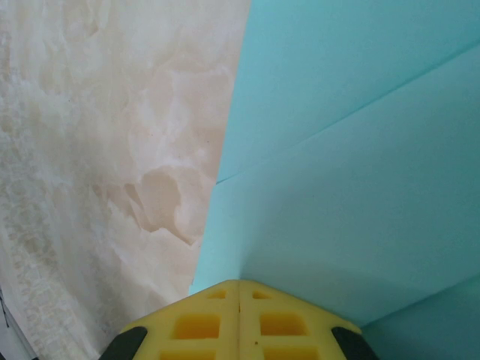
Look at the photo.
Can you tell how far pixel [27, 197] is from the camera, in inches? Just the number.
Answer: 9.6
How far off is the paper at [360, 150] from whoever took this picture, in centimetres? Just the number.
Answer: 5.9
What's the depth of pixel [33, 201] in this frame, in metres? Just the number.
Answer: 0.236
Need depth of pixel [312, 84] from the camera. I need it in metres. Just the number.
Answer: 0.063
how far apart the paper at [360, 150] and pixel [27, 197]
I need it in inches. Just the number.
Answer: 10.8
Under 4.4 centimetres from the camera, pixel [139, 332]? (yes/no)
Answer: No.
